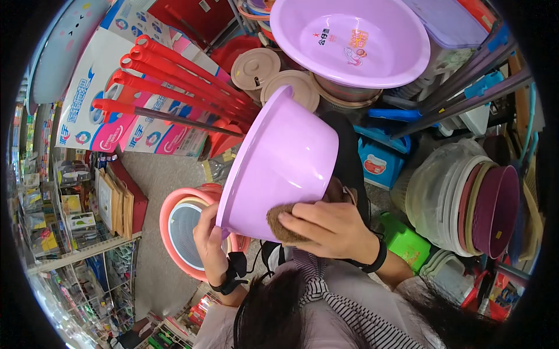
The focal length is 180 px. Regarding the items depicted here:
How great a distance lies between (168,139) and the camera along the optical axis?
25.72 inches

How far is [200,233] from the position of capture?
223 mm

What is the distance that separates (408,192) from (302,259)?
0.45 metres

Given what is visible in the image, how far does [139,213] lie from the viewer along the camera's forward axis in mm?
982

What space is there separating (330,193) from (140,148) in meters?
0.69

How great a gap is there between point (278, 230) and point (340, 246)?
0.08 metres

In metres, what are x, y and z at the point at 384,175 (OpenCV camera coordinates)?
(0.508, 0.017, 0.743)

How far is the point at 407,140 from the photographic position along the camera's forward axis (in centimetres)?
63.9

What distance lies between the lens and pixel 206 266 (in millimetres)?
230

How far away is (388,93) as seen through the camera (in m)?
0.54

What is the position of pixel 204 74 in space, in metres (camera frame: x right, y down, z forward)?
(-0.184, -0.246, 0.374)

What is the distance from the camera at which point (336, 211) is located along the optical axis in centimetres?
19.6

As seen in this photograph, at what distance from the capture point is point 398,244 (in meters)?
0.54

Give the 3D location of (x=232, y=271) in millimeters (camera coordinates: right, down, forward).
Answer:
(-89, 194, 304)

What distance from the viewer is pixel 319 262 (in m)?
0.31

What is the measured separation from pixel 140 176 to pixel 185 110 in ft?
2.85

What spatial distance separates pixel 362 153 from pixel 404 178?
23.1 cm
